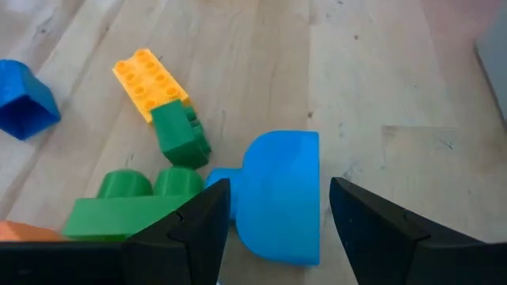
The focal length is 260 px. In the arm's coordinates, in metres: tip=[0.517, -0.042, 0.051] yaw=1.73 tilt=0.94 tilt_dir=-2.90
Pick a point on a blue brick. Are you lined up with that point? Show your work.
Blue brick: at (281, 199)
Going straight down, the gripper lands at: (279, 195)
Offset right in the image ≈ 0.001 m
Offset up in the image ≈ -0.002 m
Image right, in the arm's axes = (cos(yaw), sin(yaw)) = (cos(1.73), sin(1.73)) = (-0.159, 0.987)
Image up, in the arm's axes = (-sin(yaw), cos(yaw)) = (-0.987, -0.159)
Move = offset right × image right + offset up × image up = 0.001 × (-0.159, 0.987) + (-0.002) × (-0.987, -0.159) = (0.002, 0.001) m
New position = tip + move = (0.517, -0.042) + (0.002, 0.001) = (0.519, -0.041) m
Length of the move = √(0.002² + 0.001²) = 0.002 m
Lined up (within 0.02 m)? 0.002 < 0.02, so yes
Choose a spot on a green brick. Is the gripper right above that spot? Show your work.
Green brick: at (127, 207)
Going straight down, the gripper lands at: (279, 195)
Offset right in the image ≈ -0.073 m
Offset up in the image ≈ -0.005 m
Image right, in the arm's axes = (cos(yaw), sin(yaw)) = (cos(1.73), sin(1.73)) = (-0.159, 0.987)
Image up, in the arm's axes = (-sin(yaw), cos(yaw)) = (-0.987, -0.159)
Move = offset right × image right + offset up × image up = -0.073 × (-0.159, 0.987) + (-0.005) × (-0.987, -0.159) = (0.017, -0.071) m
New position = tip + move = (0.517, -0.042) + (0.017, -0.071) = (0.534, -0.113) m
Length of the move = √(0.017² + (-0.071)²) = 0.073 m
Lined up (within 0.02 m)? 0.073 ≥ 0.02, so no
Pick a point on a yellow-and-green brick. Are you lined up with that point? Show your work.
Yellow-and-green brick: at (161, 100)
Going straight down, the gripper lands at: (279, 195)
Offset right in the image ≈ -0.072 m
Offset up in the image ≈ 0.067 m
Image right, in the arm's axes = (cos(yaw), sin(yaw)) = (cos(1.73), sin(1.73)) = (-0.159, 0.987)
Image up, in the arm's axes = (-sin(yaw), cos(yaw)) = (-0.987, -0.159)
Move = offset right × image right + offset up × image up = -0.072 × (-0.159, 0.987) + 0.067 × (-0.987, -0.159) = (-0.055, -0.082) m
New position = tip + move = (0.517, -0.042) + (-0.055, -0.082) = (0.462, -0.124) m
Length of the move = √((-0.055)² + (-0.082)²) = 0.099 m
Lined up (within 0.02 m)? 0.099 ≥ 0.02, so no
